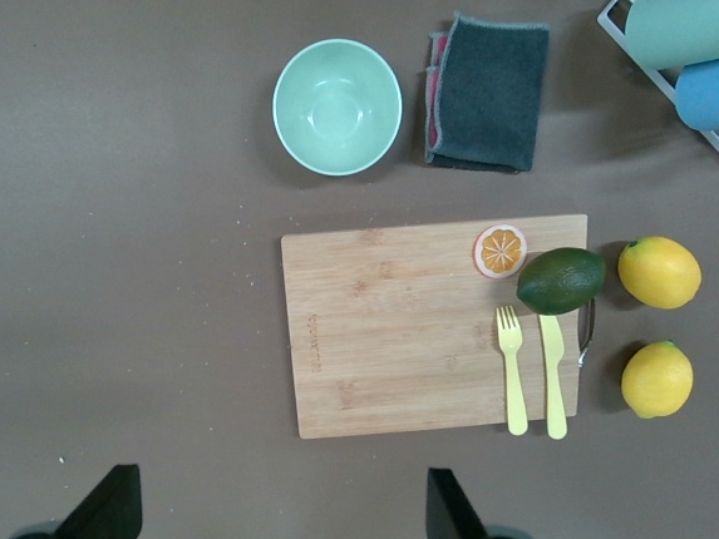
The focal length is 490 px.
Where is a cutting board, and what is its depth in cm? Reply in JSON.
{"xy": [390, 306], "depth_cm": 53.7}
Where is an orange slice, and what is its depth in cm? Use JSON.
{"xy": [500, 250], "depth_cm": 52.0}
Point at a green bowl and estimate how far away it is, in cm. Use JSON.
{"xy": [338, 94], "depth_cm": 48.2}
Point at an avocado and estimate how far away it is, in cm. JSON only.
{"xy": [564, 276], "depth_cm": 47.3}
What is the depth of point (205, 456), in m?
0.59
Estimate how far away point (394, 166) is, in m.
0.52
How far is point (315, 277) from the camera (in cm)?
52.8
